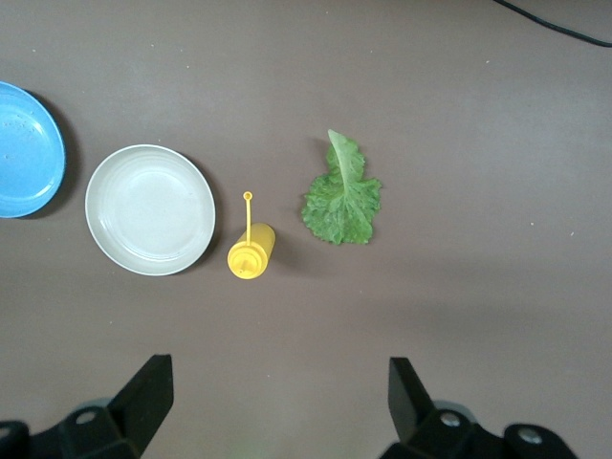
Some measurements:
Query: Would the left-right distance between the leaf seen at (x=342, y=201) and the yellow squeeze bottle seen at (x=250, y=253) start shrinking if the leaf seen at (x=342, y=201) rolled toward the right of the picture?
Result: no
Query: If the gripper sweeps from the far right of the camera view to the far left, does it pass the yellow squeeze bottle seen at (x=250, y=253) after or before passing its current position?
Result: after
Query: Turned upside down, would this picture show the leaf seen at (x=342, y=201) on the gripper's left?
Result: yes
